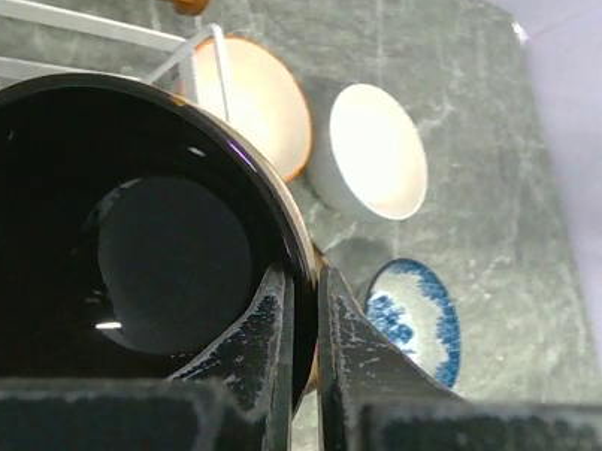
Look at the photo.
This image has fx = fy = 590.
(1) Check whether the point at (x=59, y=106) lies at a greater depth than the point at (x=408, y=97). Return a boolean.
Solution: False
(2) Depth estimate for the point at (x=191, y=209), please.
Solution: 18.5 cm
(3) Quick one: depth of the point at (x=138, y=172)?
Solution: 18.3 cm
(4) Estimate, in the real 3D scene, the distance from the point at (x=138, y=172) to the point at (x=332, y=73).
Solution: 40.9 cm
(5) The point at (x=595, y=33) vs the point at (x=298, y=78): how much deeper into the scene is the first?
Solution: 33.3 cm
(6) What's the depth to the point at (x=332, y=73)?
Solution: 56.2 cm
